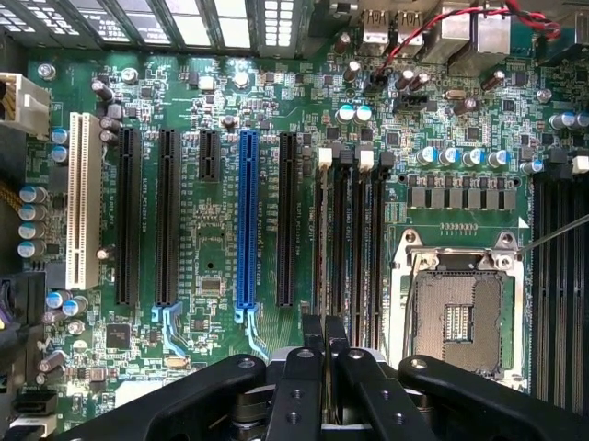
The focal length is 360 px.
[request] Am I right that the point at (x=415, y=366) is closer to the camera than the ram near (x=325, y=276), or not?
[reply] yes
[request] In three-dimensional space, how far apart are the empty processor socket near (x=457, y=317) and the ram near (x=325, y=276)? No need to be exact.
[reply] Close to 8 centimeters.
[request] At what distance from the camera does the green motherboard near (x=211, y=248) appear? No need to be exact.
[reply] It's roughly 19 centimeters from the lens.
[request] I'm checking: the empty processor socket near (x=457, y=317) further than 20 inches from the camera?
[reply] no
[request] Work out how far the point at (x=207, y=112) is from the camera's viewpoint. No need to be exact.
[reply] I'd say 19 centimeters.
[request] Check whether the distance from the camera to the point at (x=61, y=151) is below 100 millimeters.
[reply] no
